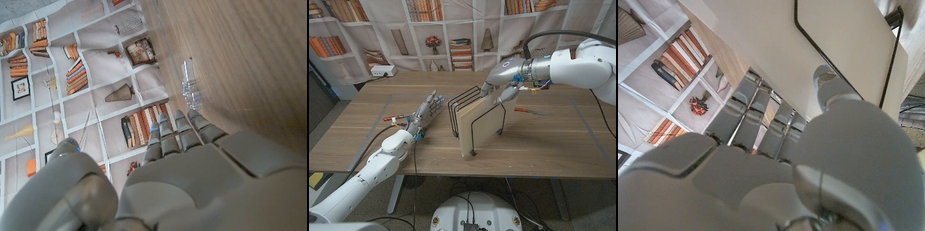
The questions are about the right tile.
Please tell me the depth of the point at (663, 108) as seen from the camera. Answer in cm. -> 54.6 cm
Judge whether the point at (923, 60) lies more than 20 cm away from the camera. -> yes
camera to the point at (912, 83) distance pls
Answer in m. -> 0.327 m
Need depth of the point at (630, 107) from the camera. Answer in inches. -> 18.6 in
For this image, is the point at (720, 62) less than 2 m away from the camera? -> yes
